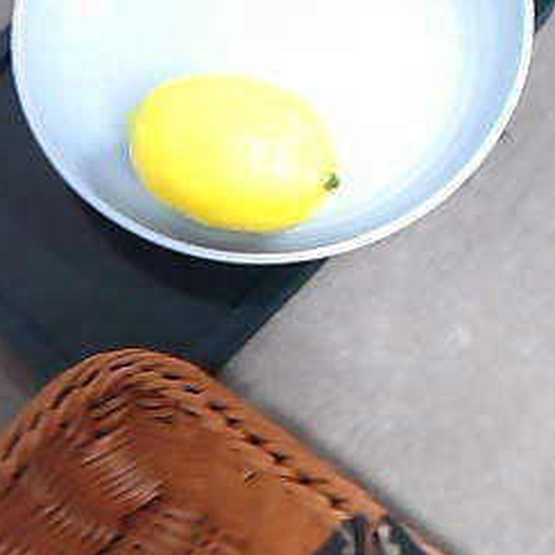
The real width of the lemon at (229, 150) is roughly 7.5 cm.
Relative to the camera, the lemon at (229, 150) sits at a depth of 36.1 cm.
